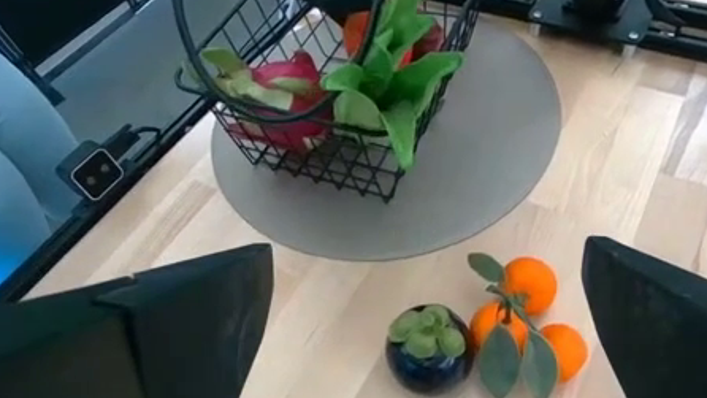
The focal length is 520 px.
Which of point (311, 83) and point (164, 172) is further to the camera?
point (164, 172)

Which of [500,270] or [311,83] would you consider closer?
[500,270]

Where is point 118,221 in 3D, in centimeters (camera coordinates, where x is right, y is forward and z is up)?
(-24.1, 53.4, -2.2)

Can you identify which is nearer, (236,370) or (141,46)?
(236,370)

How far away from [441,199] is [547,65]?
8.50 inches

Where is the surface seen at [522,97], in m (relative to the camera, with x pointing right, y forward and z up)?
(0.181, 0.536, 0.109)

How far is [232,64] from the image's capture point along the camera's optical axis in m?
0.444

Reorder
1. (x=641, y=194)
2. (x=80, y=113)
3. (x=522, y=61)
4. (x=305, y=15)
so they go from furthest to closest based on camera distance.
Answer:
1. (x=80, y=113)
2. (x=305, y=15)
3. (x=522, y=61)
4. (x=641, y=194)

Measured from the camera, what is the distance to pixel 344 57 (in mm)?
626

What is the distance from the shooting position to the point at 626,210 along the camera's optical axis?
436mm

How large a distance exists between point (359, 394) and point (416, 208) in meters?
0.173

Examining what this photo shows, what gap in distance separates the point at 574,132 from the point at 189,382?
19.46 inches

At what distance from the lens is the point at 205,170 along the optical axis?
0.555 metres

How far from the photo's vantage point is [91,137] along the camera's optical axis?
190.8cm

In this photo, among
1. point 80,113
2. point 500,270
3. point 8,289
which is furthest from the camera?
point 80,113

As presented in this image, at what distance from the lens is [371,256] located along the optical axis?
45.5 cm

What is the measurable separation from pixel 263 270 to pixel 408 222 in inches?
14.59

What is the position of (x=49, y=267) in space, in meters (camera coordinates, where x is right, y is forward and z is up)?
(-0.300, 0.517, -0.067)

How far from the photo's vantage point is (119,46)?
2236 millimetres

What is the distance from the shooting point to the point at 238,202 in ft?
1.704

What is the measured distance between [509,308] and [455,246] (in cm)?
9.7

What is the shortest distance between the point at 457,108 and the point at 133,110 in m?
1.722

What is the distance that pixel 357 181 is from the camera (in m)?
0.508
